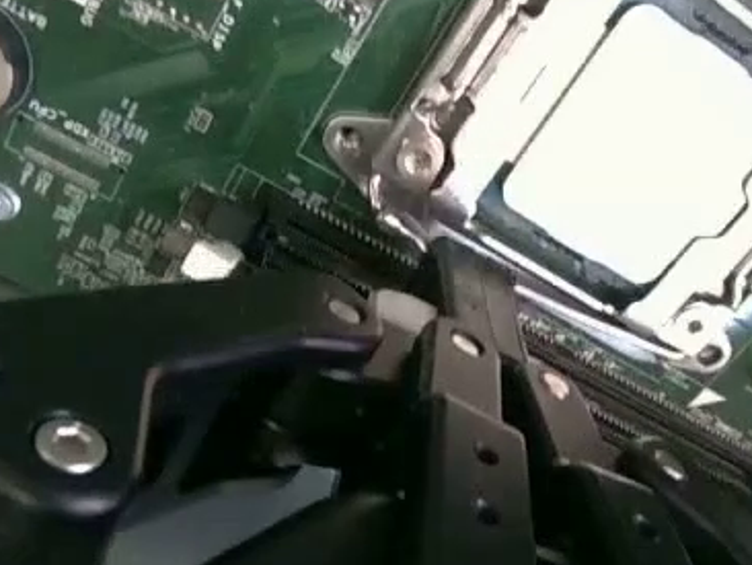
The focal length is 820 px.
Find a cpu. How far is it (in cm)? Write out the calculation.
Position in the image: (652, 126)
Endpoints: (579, 252), (723, 51)
Size in the image = sqrt((723 - 579)**2 + (252 - 51)**2) = 247 px
Physical size ~ 4.4 cm
Depth = focal length * physical size / size in the image = 820 * 4.4 / 247 = 14.6 cm
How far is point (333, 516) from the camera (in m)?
0.086
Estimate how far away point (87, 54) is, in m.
0.147
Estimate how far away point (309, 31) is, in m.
0.147
